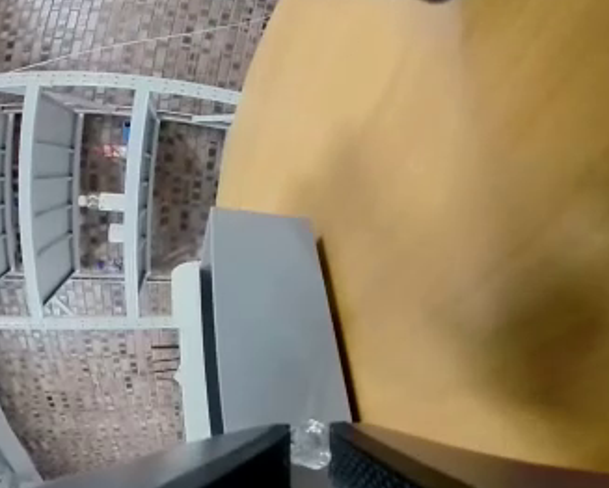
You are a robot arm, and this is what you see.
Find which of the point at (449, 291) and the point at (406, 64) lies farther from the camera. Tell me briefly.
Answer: The point at (406, 64), by depth.
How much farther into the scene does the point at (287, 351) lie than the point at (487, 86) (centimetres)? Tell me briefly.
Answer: Just about 5.3 centimetres.
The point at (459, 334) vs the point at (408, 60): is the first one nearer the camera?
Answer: Yes
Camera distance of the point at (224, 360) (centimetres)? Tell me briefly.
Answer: Looks like 12.7 centimetres.
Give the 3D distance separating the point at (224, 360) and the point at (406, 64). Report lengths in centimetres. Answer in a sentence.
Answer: It's about 17.4 centimetres.
